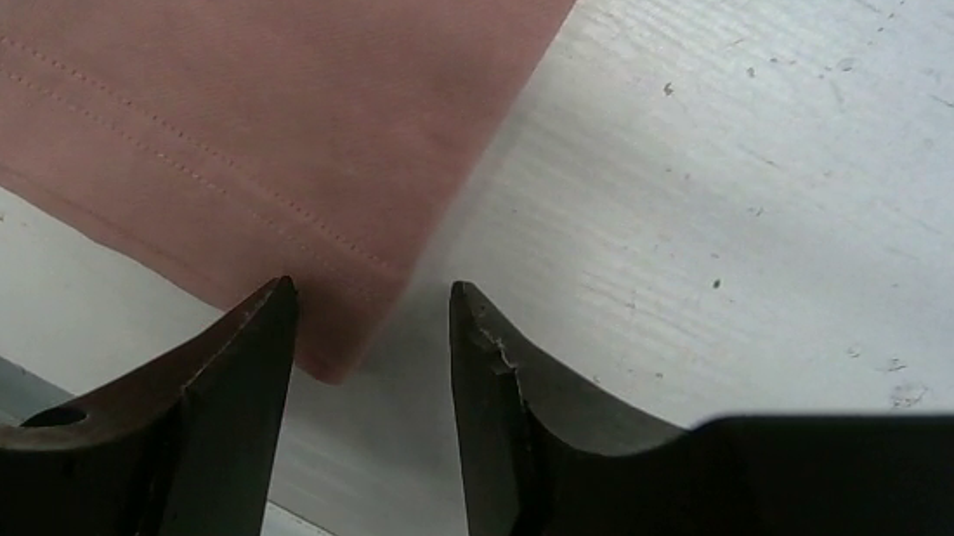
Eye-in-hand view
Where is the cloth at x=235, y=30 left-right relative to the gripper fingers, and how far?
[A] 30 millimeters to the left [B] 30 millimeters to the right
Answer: [A]
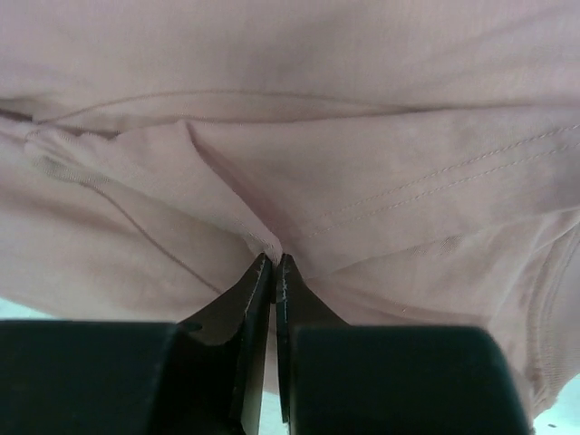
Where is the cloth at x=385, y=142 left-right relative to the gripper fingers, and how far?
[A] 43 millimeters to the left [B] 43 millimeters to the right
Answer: [B]
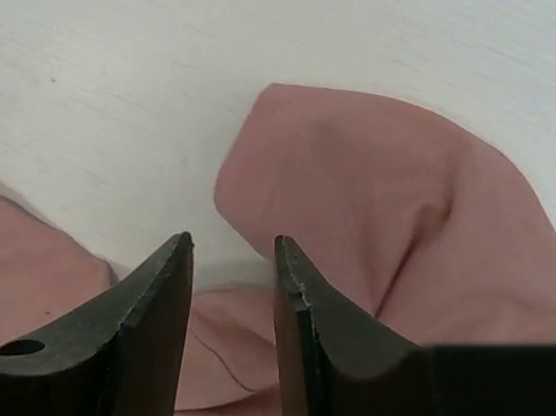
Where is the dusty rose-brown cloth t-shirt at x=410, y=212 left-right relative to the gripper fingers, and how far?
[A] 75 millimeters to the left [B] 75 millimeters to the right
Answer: [B]
